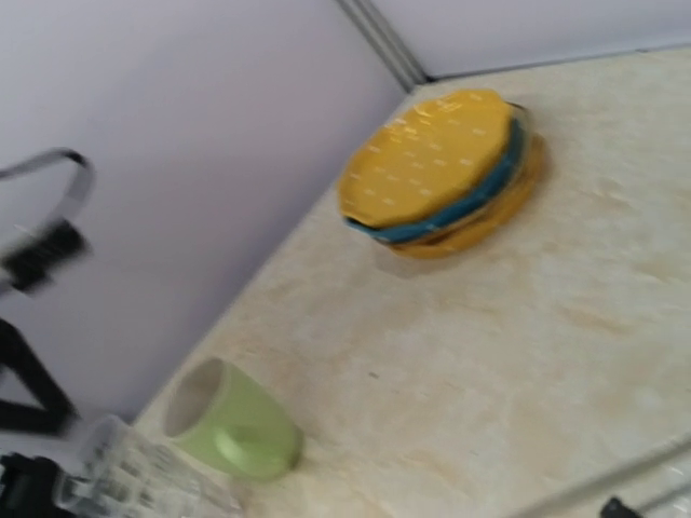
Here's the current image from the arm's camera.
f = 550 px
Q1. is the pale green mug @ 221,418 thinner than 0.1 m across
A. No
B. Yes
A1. B

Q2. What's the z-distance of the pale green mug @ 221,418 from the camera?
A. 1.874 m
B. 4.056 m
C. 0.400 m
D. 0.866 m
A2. C

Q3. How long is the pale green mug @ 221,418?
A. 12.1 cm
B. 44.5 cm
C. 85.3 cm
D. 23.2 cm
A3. A

